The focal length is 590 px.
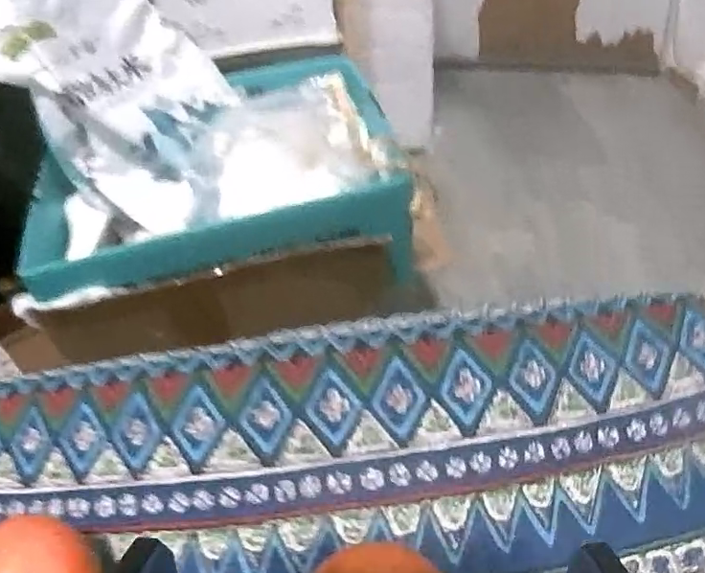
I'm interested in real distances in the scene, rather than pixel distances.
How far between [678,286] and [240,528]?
911 mm

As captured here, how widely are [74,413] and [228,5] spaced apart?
0.532 metres

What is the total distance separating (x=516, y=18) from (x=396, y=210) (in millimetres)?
1283

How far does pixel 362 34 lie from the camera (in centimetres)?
102.7

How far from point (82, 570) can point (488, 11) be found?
1627 millimetres

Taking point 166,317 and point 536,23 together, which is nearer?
point 166,317

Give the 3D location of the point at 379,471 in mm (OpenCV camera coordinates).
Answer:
(14, 95, 293)

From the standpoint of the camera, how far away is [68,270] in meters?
0.469

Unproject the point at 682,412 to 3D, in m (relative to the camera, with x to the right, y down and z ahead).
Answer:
(0.184, 0.064, 0.288)

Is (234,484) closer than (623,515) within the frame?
No

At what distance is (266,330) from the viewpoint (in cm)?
57.3

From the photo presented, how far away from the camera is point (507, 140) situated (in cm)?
128.9

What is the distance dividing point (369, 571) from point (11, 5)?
1.766 feet

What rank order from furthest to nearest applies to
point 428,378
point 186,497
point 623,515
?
point 428,378, point 186,497, point 623,515

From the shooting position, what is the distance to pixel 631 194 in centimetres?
112.7

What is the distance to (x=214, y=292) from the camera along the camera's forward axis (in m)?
0.521

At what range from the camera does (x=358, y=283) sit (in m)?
0.560

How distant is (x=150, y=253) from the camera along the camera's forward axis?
47.7 centimetres

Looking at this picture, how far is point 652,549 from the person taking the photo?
0.799 feet

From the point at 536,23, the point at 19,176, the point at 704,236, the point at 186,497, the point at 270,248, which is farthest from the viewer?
the point at 536,23

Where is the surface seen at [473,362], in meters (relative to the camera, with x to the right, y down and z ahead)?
(0.066, 0.041, 0.318)

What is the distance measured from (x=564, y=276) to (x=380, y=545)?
2.669 ft

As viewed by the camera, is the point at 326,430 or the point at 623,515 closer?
the point at 623,515
